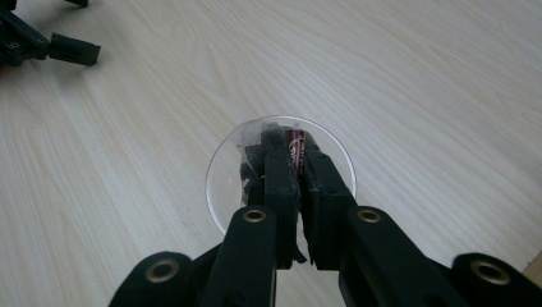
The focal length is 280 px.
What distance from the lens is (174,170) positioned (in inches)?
9.32

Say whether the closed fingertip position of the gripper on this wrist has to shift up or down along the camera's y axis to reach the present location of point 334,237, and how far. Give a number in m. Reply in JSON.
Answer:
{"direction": "down", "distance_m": 0.017}

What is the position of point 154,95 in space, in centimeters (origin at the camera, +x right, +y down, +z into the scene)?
(-11.3, -5.6, 27.0)

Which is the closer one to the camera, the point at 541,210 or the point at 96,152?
the point at 541,210

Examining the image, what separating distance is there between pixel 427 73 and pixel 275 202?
0.252m

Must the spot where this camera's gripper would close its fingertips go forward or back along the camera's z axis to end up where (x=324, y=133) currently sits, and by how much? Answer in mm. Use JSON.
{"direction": "forward", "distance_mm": 130}

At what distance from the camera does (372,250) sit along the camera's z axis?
0.196ft

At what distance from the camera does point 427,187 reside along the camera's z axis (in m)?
0.219

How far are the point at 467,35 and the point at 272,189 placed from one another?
30.8 centimetres

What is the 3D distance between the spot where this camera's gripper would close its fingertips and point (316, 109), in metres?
0.151

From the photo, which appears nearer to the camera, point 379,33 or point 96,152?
point 96,152

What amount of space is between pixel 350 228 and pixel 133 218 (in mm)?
203

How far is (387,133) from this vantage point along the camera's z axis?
0.240 metres

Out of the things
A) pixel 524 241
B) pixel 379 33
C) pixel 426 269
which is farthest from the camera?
pixel 379 33

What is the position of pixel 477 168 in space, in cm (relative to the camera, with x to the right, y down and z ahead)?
(16.7, 1.2, 22.3)

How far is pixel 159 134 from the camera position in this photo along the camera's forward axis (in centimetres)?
25.2

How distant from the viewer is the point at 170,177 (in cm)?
23.5

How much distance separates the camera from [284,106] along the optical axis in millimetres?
256

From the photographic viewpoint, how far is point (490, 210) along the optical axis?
209 mm

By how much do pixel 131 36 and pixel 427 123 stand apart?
314 millimetres

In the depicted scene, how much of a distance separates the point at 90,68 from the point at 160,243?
0.204 meters

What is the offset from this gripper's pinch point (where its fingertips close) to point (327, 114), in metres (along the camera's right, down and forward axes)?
(0.043, -0.041, 0.137)

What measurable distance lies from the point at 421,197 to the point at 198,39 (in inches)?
10.29

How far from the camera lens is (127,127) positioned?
0.843 ft

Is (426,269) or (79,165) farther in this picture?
(79,165)

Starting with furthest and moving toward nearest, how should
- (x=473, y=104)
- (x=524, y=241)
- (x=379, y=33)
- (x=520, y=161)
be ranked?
(x=379, y=33)
(x=473, y=104)
(x=520, y=161)
(x=524, y=241)

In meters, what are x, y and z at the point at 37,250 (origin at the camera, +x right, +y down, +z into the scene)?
(-0.183, 0.076, 0.217)
